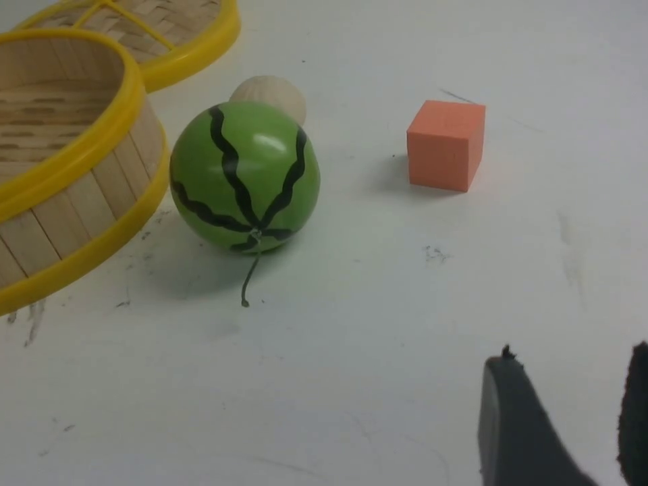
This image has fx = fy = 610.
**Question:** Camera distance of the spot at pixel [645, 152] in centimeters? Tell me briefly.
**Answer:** 32.2cm.

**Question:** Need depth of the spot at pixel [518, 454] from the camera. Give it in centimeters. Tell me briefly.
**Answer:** Maybe 8.4cm.

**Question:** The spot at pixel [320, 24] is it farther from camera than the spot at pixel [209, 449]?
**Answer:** Yes.

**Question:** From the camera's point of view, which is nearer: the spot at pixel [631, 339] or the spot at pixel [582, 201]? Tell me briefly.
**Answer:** the spot at pixel [631, 339]

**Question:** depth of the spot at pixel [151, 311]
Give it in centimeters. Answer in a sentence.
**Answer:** I'd estimate 30.7cm.

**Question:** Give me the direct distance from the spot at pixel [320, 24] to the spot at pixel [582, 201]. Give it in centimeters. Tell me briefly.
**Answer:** Approximately 29.7cm.

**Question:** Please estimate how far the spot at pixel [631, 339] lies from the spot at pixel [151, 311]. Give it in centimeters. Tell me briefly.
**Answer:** About 21.8cm apart.

